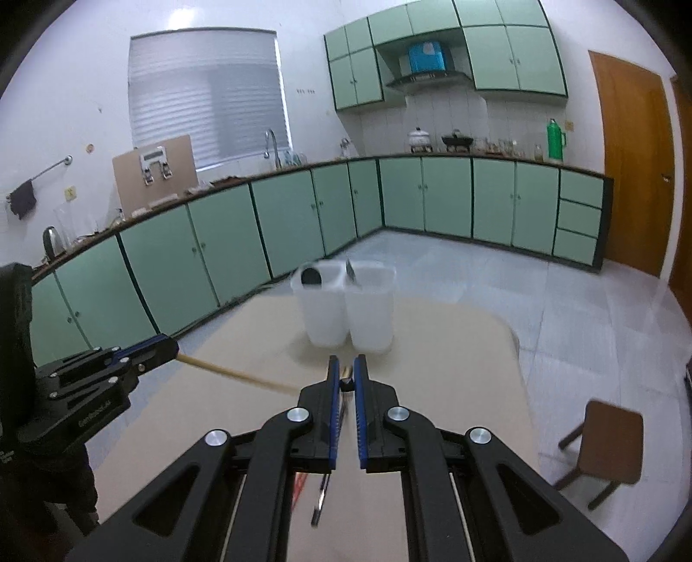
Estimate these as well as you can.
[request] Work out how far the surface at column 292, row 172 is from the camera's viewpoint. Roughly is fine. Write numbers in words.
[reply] One hundred sixty-six centimetres.
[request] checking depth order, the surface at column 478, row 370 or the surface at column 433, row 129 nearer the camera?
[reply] The surface at column 478, row 370.
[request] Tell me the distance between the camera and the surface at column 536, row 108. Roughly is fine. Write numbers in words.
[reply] One hundred forty-three centimetres.
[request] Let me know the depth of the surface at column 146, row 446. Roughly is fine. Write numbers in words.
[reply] Twenty-six centimetres.
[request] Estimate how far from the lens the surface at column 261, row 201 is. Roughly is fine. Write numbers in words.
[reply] One hundred fifty-seven centimetres.
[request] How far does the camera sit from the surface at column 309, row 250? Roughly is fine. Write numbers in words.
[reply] One hundred ninety-six centimetres.
